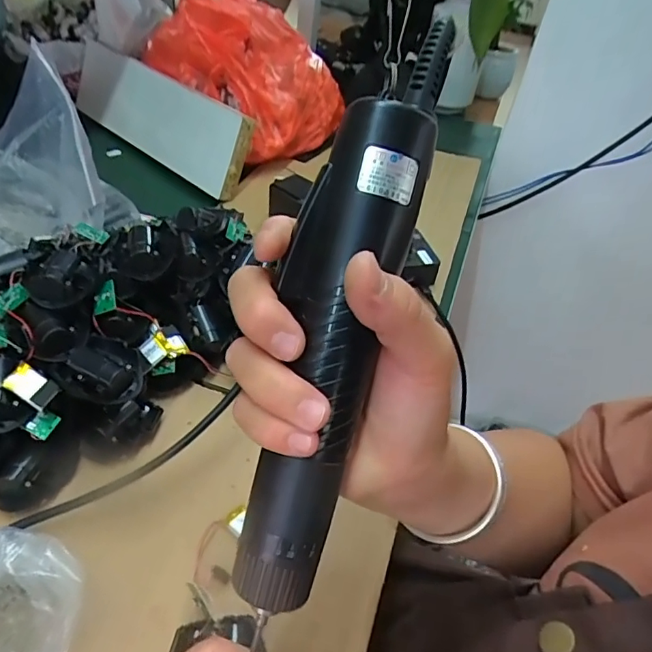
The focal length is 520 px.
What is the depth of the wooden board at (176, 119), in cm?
75.6
